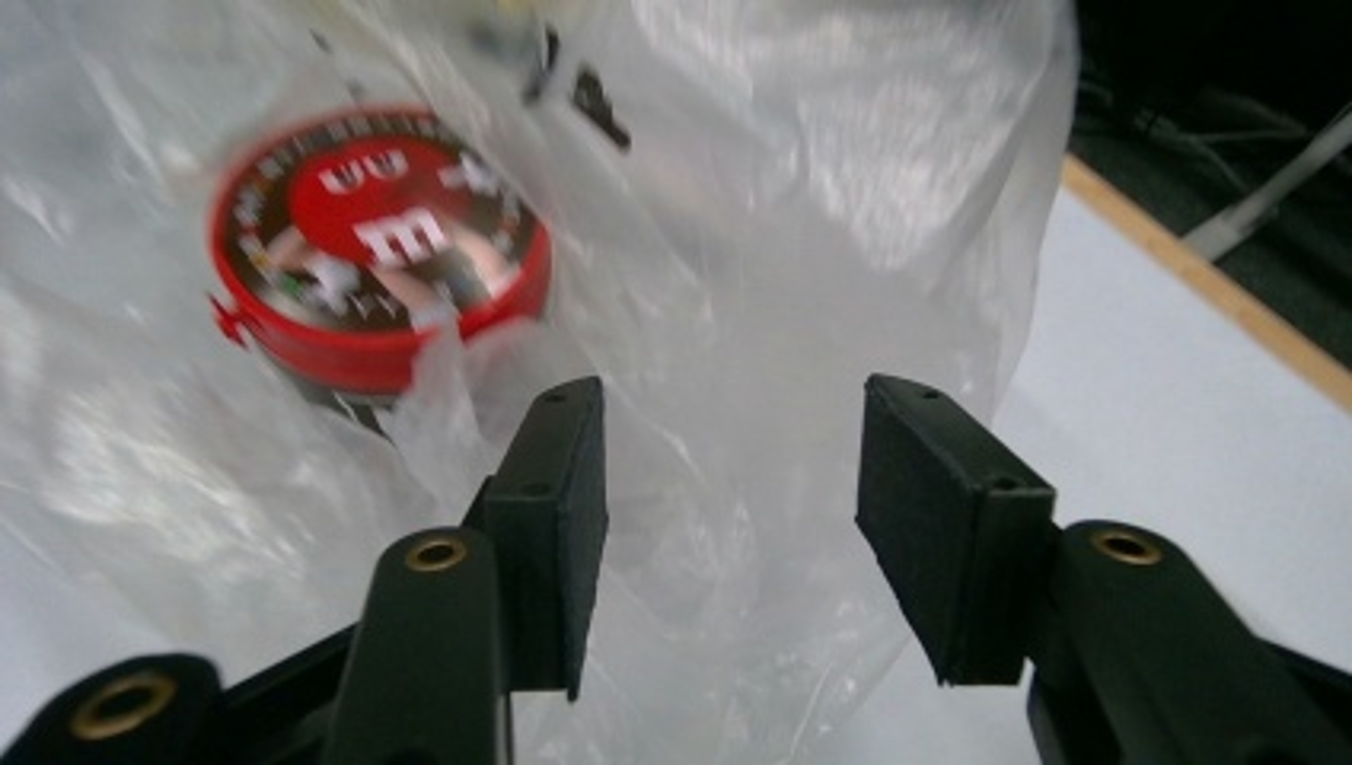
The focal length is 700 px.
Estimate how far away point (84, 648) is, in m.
0.16
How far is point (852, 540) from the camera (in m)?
0.20
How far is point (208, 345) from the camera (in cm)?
19.3
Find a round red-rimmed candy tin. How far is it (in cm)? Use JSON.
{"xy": [381, 247], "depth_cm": 12.9}
